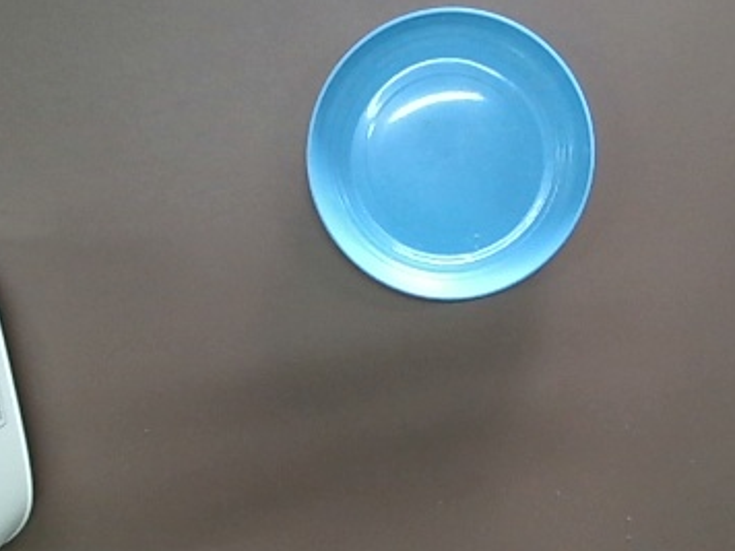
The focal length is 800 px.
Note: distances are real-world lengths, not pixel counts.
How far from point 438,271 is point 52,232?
0.279 metres

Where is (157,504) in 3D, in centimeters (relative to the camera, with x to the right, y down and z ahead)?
(-16.0, 17.5, 60.7)

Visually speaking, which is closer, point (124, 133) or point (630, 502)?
point (124, 133)

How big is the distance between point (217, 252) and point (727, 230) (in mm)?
376

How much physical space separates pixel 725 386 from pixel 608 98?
0.238 meters

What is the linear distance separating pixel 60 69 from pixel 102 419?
0.255 metres

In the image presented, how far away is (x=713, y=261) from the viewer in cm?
59.1

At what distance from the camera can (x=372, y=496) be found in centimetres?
61.0

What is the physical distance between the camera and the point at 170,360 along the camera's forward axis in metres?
0.593

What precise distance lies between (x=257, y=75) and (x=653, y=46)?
0.283m

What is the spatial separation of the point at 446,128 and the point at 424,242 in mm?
82

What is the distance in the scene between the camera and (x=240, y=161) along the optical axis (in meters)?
0.576

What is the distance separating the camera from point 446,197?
0.575 metres

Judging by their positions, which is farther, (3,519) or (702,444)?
(702,444)

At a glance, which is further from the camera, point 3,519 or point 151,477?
point 151,477

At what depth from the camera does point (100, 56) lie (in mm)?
565

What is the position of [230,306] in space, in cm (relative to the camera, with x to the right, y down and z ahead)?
(-10.1, 2.3, 58.9)

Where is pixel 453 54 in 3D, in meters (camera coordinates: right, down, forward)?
(0.060, -0.154, 0.560)

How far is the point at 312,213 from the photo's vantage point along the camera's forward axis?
22.91 inches

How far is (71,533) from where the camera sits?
60.9 centimetres

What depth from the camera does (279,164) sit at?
577 mm
